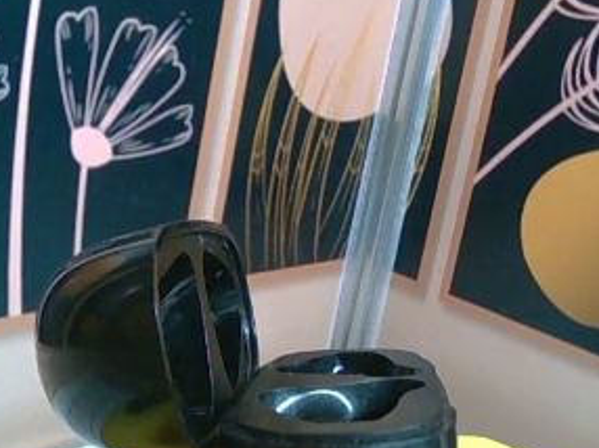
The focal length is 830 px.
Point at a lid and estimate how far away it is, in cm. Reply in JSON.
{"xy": [145, 323], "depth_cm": 7.4}
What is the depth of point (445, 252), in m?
0.927
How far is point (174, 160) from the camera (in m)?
0.724
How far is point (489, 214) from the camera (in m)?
0.892
